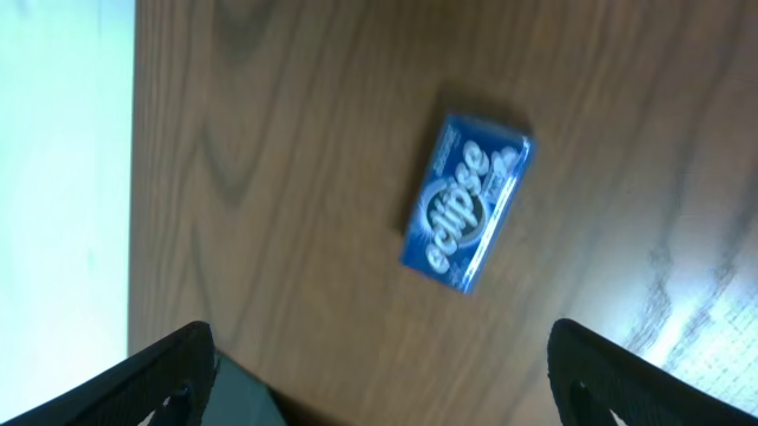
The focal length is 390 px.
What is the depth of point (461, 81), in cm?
17.6
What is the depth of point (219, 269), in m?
0.28
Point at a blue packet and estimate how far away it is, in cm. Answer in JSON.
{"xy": [482, 152], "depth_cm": 16.0}
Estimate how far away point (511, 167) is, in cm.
15.8
